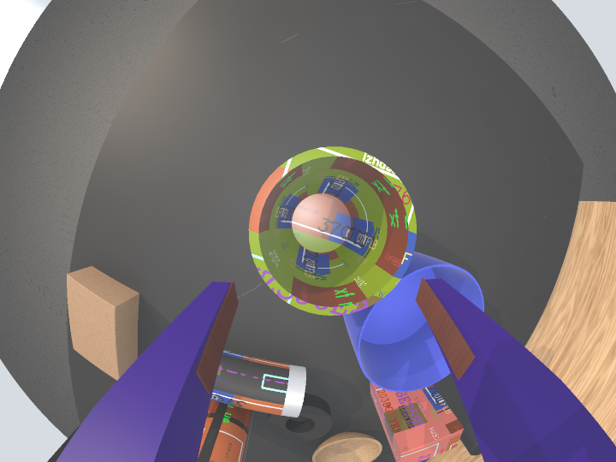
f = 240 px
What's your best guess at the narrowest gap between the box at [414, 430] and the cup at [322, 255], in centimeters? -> roughly 12.7cm
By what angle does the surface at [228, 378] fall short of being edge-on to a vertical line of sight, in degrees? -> roughly 49 deg
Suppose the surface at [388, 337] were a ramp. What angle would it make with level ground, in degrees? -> roughly 0 deg
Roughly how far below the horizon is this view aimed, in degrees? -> roughly 84 deg
